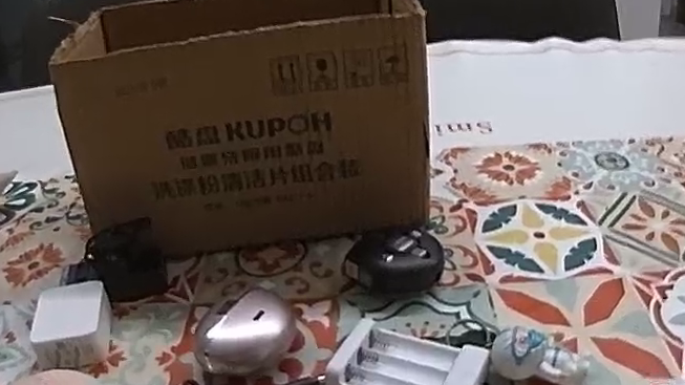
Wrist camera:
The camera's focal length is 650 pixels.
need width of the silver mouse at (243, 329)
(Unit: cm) about 4.0 cm
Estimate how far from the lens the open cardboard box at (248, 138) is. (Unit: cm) about 38.6 cm
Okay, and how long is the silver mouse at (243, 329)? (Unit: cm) about 5.7 cm
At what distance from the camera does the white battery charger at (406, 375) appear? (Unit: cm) about 31.8 cm
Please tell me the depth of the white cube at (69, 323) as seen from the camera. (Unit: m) about 0.343 m
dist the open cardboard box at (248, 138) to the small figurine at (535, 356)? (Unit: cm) about 20.8 cm
